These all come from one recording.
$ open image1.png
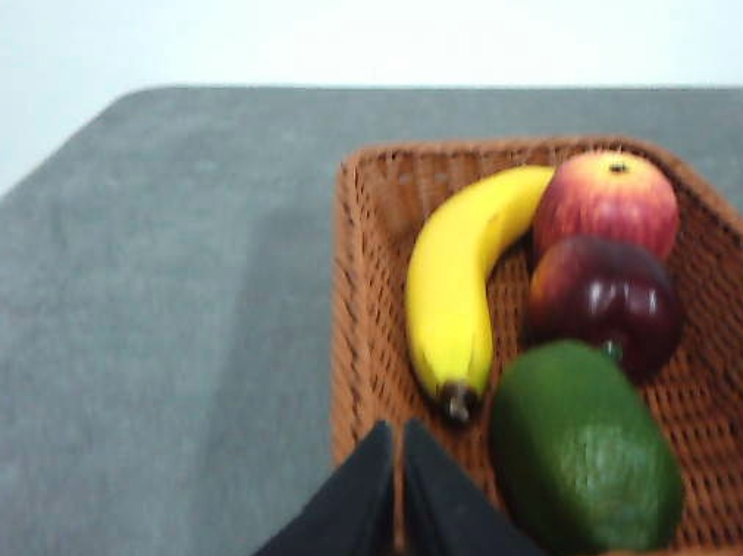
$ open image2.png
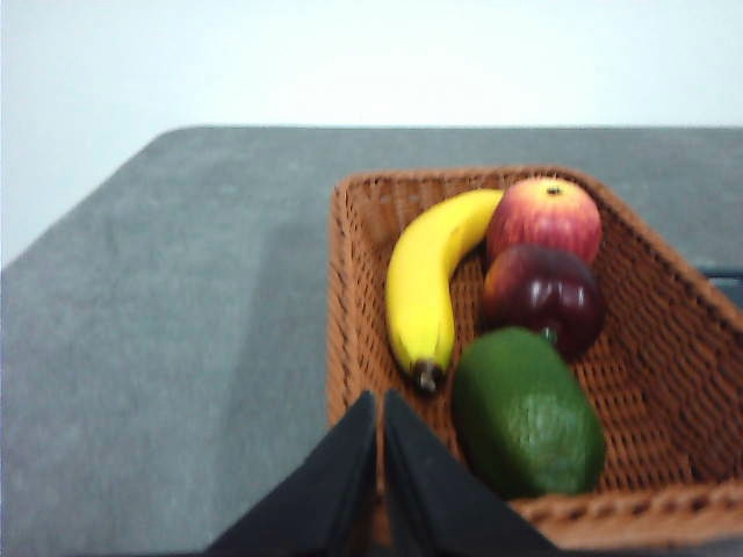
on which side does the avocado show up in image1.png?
Right

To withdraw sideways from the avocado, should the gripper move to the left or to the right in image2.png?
Left

